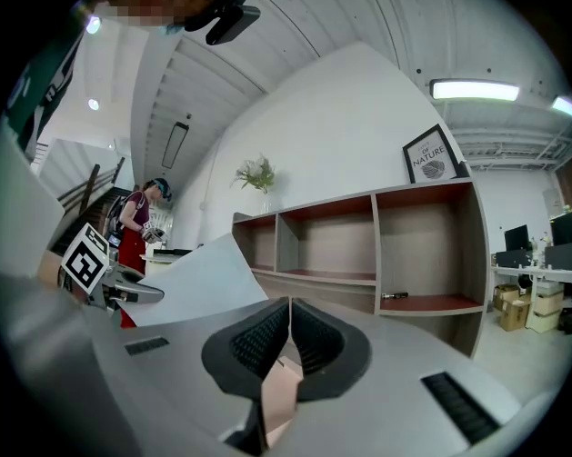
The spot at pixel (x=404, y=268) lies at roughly 34 cm from the camera.
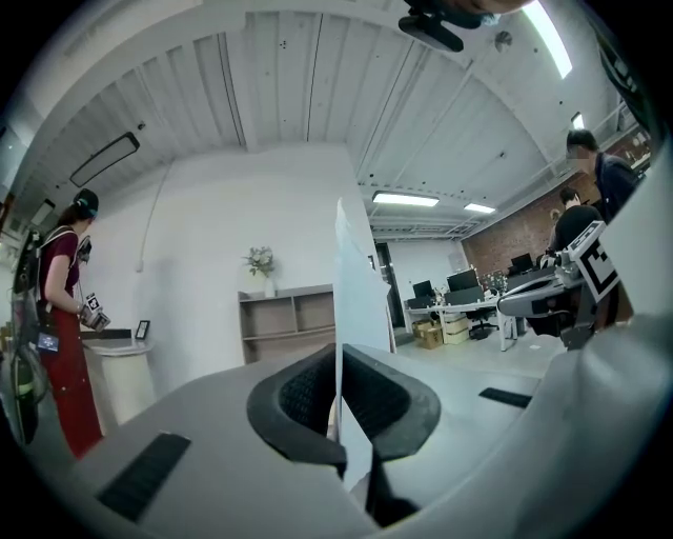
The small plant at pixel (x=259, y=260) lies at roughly 87 cm from the camera.
